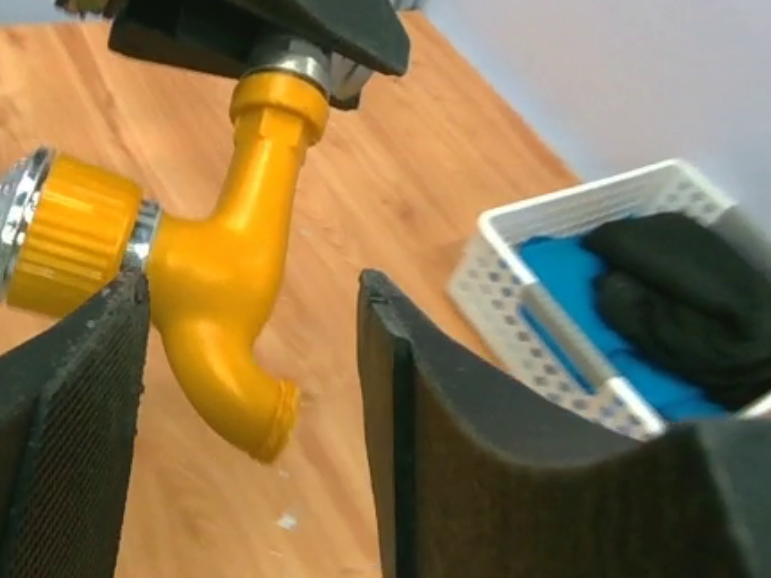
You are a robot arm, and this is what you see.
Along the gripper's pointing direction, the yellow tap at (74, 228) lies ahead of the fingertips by 22 millimeters.
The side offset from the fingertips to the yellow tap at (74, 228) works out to 41 millimeters to the left.
